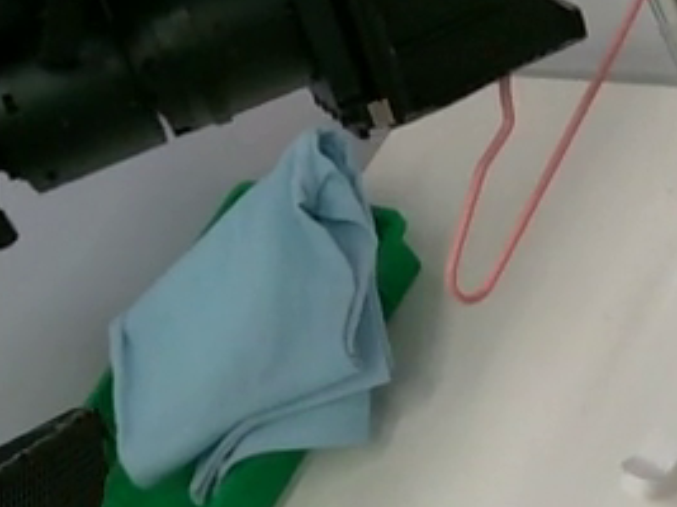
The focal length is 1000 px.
Report the depth value at the spot at column 150, row 72. No need to be exact. -> Its depth is about 0.33 meters.
Report the depth value at the spot at column 191, row 219. No need to be exact. -> Its depth is about 0.99 meters.
Report the depth value at the spot at column 69, row 351. No need to be exact. -> Its depth is about 0.94 meters.
